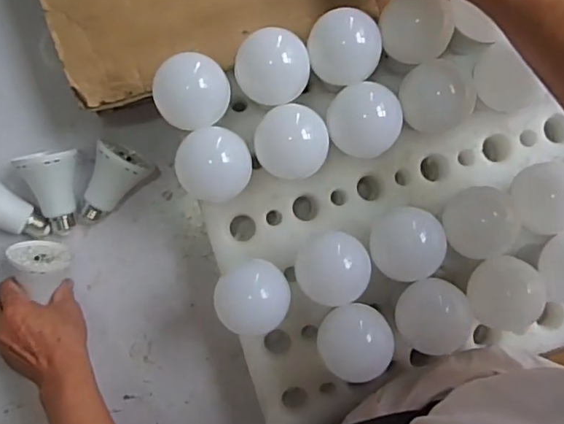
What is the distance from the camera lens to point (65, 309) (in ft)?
1.704

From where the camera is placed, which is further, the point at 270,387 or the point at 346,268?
the point at 270,387

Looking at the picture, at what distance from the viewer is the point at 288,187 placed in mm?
542

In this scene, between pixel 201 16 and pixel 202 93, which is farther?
pixel 201 16

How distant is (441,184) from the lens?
0.564 meters

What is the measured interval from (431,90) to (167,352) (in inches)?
15.53

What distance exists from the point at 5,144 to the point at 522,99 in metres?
0.555

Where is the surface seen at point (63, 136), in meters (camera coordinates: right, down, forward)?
(-0.240, -0.083, 0.596)

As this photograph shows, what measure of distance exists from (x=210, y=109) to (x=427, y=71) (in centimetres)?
19.3

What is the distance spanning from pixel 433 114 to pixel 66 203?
1.269ft

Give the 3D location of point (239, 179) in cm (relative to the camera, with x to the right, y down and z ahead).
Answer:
(-3.7, -2.8, 47.5)

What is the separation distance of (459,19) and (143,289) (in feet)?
1.400

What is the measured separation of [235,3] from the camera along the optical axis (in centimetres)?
52.6

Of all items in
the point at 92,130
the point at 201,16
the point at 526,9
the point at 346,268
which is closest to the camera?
the point at 526,9

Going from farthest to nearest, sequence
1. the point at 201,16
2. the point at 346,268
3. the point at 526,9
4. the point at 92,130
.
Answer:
1. the point at 92,130
2. the point at 201,16
3. the point at 346,268
4. the point at 526,9

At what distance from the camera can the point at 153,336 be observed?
608 millimetres

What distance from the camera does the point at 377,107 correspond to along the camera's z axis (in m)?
0.472

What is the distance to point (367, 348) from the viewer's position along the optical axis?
46.5cm

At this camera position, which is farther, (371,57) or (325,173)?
(325,173)

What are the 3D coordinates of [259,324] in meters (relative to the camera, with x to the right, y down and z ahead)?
(-0.020, 0.097, 0.466)

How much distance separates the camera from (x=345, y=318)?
0.474 m

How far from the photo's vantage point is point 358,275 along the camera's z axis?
0.471 meters

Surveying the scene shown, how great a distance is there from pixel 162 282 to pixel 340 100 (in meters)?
0.288
